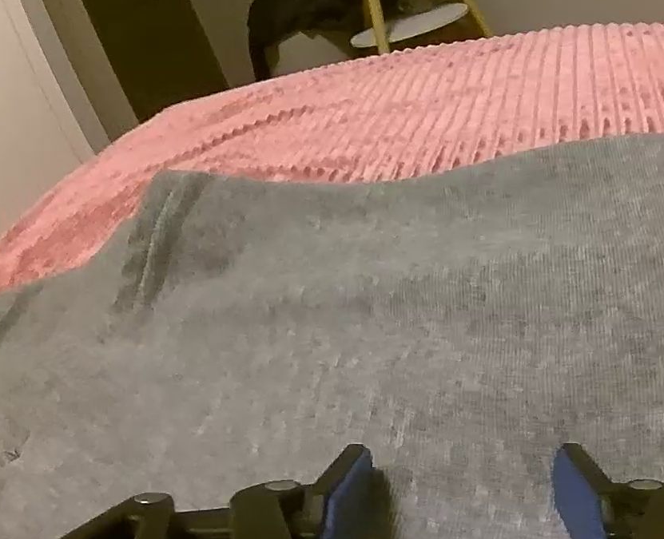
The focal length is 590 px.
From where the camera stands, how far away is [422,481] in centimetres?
16.0

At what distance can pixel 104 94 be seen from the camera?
10.323ft

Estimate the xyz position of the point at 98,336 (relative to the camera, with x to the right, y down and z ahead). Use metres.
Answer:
(-0.128, 0.033, 0.307)

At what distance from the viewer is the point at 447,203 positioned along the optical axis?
24.4 centimetres

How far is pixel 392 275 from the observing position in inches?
8.86

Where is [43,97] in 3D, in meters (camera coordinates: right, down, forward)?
(-0.822, -0.481, 1.488)

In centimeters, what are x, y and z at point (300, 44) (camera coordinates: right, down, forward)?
(-12.9, -74.2, 189.0)

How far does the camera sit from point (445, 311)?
202 mm

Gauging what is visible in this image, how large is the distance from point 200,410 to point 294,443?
0.176 ft

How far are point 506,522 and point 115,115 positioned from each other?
3.491 m

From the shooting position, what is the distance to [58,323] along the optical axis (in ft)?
1.143

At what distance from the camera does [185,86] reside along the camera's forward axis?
2.919 metres

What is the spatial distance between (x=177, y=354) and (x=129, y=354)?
3.6cm

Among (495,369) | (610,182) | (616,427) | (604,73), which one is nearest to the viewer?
(616,427)

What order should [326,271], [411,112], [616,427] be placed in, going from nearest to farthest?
[616,427] < [326,271] < [411,112]

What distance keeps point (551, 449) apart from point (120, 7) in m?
3.273

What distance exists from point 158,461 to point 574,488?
0.488ft

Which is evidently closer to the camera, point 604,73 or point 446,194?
point 446,194

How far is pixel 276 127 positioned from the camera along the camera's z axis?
1.759ft

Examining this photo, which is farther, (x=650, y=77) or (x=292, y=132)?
(x=292, y=132)

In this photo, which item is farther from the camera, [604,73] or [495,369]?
[604,73]

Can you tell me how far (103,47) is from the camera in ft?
9.991

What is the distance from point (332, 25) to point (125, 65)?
175.2cm
